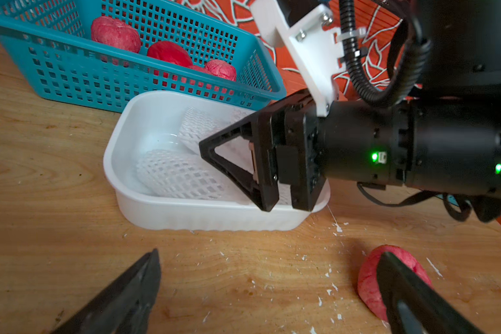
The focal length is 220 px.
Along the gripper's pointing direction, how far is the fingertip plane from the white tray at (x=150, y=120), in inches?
Roughly 7.9 in.
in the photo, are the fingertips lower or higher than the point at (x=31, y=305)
Higher.
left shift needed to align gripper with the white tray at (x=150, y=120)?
Yes.
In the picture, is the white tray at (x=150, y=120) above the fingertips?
Yes.
